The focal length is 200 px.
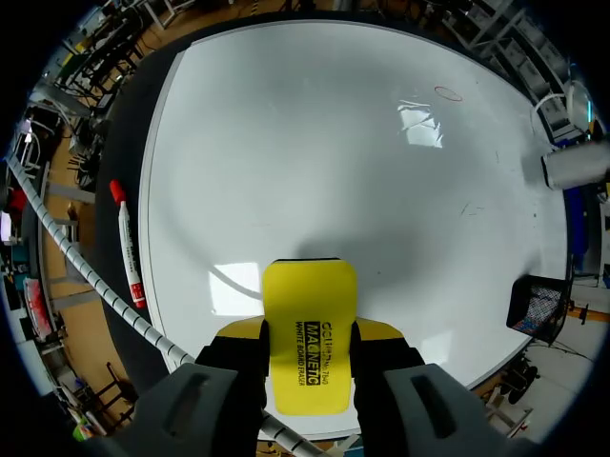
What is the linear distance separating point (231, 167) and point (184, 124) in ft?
0.292

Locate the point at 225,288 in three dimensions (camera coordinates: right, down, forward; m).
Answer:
(-0.073, 0.047, 0.158)

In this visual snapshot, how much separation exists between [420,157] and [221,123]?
7.89 inches

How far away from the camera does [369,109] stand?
168mm

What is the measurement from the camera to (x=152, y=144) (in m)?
0.161

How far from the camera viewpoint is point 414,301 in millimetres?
162

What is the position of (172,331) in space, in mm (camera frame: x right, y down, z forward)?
(-144, 103, 154)

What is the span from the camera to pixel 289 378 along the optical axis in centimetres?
8.9

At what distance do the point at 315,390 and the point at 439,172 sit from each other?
214 mm

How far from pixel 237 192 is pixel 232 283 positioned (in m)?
0.077

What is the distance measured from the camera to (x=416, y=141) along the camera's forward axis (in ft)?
0.551

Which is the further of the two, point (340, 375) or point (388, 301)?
point (388, 301)

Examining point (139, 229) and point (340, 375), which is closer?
point (340, 375)

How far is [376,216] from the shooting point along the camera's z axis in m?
0.164

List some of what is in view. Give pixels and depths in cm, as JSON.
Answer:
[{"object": "yellow eraser", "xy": [307, 329], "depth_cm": 9.2}]

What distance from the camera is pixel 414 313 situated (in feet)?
0.529

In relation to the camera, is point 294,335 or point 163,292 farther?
point 163,292

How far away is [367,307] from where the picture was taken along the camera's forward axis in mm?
161
